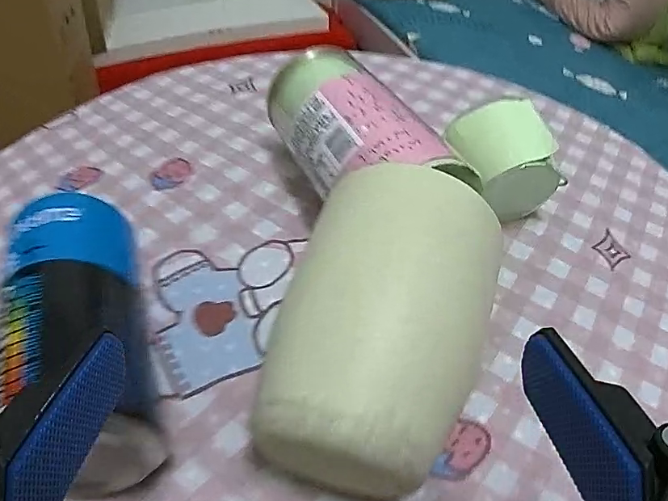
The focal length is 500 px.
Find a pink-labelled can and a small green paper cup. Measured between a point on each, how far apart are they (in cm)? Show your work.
Pink-labelled can: pixel (340, 121), depth ≈ 24.3 cm
Small green paper cup: pixel (506, 140), depth ≈ 24.9 cm
Gap in the image plane ≈ 8.8 cm
Depth gap = 24.9 − 24.3 = 0.6 cm
Straight-line distance = √(gap in the image plane² + depth gap²) = √(8.8² + 0.6²) = 8.8 cm
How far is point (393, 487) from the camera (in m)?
0.139
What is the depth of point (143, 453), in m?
0.140
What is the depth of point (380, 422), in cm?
12.6
